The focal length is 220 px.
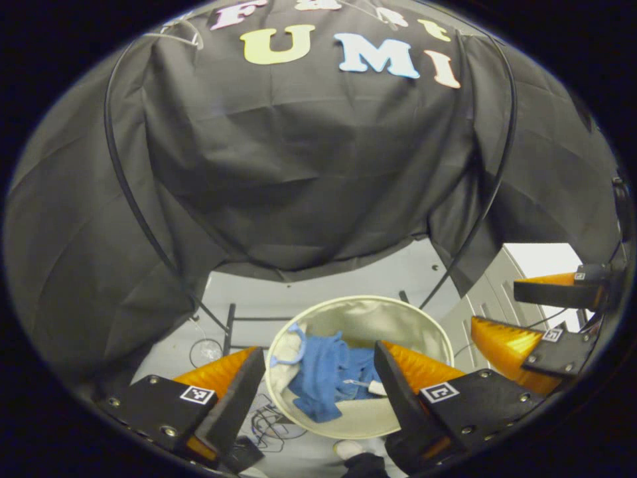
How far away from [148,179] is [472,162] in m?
1.46

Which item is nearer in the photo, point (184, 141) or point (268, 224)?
point (184, 141)

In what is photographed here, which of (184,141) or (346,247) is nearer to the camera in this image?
(184,141)

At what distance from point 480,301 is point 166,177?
1.39 m

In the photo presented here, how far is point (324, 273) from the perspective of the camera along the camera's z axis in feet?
3.76

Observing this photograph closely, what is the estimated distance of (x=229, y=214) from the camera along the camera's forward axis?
89.7 cm

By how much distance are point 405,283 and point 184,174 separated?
4.291 ft

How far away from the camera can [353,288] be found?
1118mm

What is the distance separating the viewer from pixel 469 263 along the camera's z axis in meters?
1.07

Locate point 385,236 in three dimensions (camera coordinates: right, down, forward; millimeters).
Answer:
(330, -17, 1014)

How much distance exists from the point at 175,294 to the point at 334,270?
0.84m

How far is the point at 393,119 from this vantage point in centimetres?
64.6

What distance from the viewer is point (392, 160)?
2.485 feet

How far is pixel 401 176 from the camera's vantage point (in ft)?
2.65

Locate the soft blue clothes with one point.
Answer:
(326, 375)

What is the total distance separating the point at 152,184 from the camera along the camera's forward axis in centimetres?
67.6

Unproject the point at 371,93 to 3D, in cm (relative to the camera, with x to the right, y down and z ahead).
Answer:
(20.1, -60.3, 58.8)
